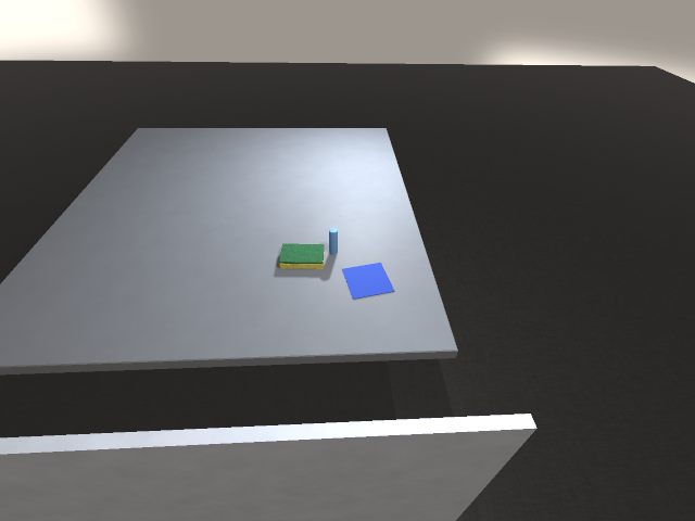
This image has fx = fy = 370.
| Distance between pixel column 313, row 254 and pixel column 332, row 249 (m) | 0.054 |
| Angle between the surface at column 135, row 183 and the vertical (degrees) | 90 |
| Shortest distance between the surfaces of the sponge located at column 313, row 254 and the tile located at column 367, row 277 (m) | 0.047 |
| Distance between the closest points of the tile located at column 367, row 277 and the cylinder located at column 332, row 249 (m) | 0.056 |
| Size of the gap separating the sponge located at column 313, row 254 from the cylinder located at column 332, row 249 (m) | 0.013 |
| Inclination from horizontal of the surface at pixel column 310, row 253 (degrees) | 0 |
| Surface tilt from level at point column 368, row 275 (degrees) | 0 |
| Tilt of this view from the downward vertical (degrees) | 47 |
